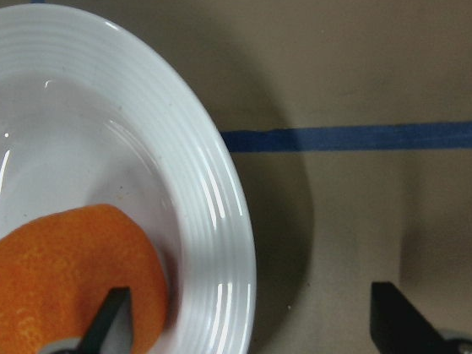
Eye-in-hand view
The vertical direction in the picture that takes the orange @ (50, 274) to the plate @ (70, 117) is up.
The orange @ (50, 274) is, relative to the gripper in this image, on the left.
Relative to the plate @ (70, 117), the gripper is on the right.
